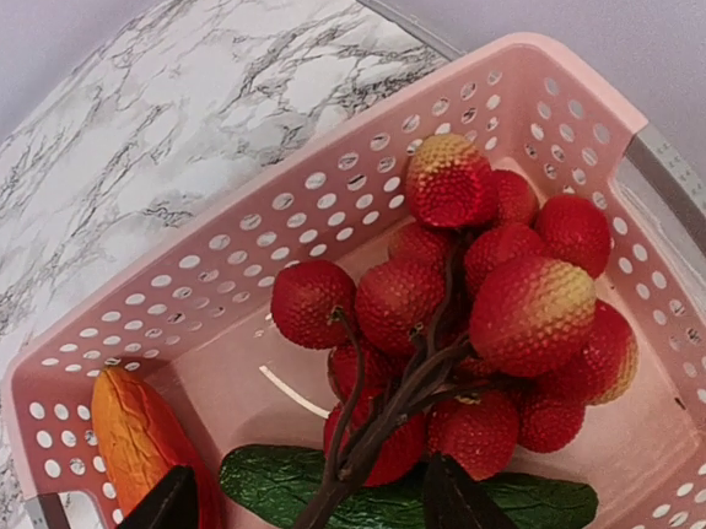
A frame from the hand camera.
Please say which is closer to the gripper's fingertips: the orange-red fruit seen at (532, 313) or the pink basket seen at (183, 319). orange-red fruit
Which direction should the gripper move sideways to line up with the cucumber seen at (268, 479)? left
From the cucumber seen at (268, 479), is the pink basket seen at (183, 319) down or up in the frame? up
